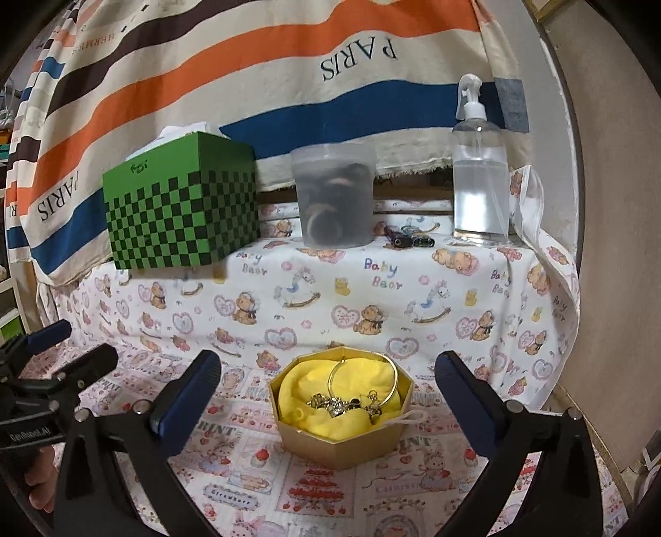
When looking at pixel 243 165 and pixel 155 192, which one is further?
pixel 243 165

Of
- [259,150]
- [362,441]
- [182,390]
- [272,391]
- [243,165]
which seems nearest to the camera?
[182,390]

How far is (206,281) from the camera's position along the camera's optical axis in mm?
256

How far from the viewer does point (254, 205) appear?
322 mm

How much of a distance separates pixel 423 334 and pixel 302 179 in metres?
0.20

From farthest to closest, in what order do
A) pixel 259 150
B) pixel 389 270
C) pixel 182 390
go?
1. pixel 259 150
2. pixel 389 270
3. pixel 182 390

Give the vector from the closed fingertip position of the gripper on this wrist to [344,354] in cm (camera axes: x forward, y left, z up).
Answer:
(13.0, -1.5, -4.3)

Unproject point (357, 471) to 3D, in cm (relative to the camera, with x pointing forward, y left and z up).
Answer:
(15.1, -2.2, -14.6)

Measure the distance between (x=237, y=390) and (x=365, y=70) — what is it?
0.40 meters

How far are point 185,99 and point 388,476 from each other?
0.50 meters

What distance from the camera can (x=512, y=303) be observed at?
0.21 m

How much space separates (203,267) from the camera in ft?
0.83

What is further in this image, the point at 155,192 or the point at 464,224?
the point at 464,224

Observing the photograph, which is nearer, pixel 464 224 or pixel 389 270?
pixel 389 270

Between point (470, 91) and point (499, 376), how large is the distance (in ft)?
1.08

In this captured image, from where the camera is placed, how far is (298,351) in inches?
10.65

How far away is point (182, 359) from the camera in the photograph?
0.30 meters

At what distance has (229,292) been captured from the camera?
25.6 centimetres

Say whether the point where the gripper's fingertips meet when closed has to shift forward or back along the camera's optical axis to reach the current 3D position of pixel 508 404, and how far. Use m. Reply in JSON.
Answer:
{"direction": "back", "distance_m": 0.069}

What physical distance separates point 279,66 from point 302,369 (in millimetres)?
370

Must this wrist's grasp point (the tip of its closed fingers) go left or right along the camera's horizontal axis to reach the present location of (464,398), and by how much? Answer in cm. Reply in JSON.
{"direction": "right", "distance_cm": 4.8}

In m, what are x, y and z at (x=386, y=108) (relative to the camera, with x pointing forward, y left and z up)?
(0.239, -0.067, 0.198)

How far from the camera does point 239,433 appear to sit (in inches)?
7.41

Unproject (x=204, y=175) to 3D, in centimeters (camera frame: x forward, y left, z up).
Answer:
(20.2, 11.6, 9.6)

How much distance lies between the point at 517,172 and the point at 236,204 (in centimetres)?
33.4

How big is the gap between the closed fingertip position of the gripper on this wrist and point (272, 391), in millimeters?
110

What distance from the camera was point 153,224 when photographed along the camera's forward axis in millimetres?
218
